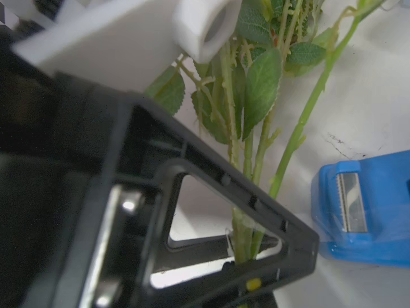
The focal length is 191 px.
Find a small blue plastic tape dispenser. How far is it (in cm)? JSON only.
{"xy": [403, 216], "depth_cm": 8.8}
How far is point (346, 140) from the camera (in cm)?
13.3
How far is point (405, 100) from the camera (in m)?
0.133
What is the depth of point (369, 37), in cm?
15.7
